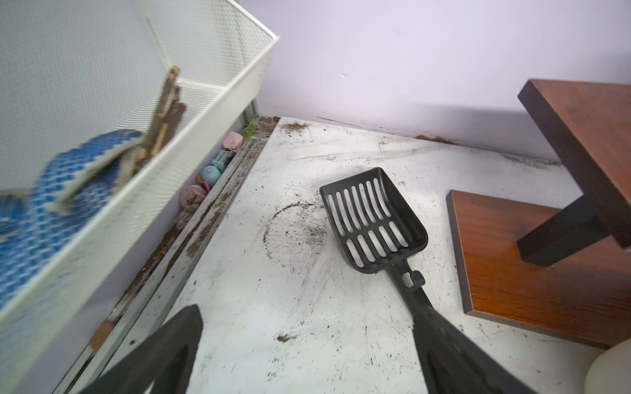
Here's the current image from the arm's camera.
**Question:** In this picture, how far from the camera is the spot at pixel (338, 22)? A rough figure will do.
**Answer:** 0.32 m

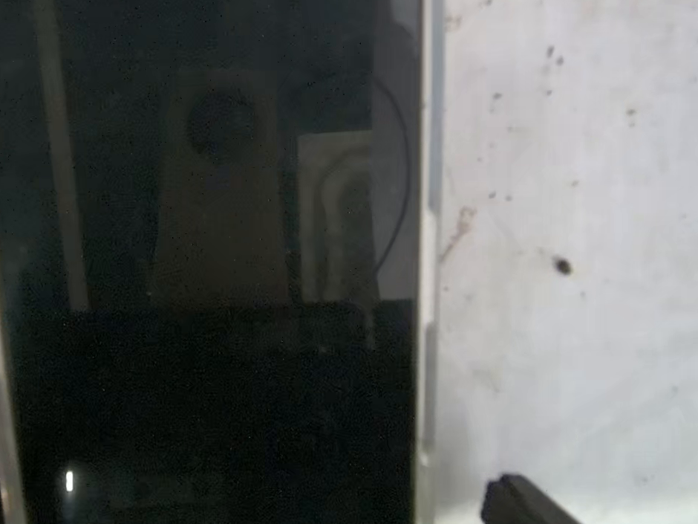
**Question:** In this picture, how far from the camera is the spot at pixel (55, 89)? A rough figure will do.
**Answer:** 0.07 m

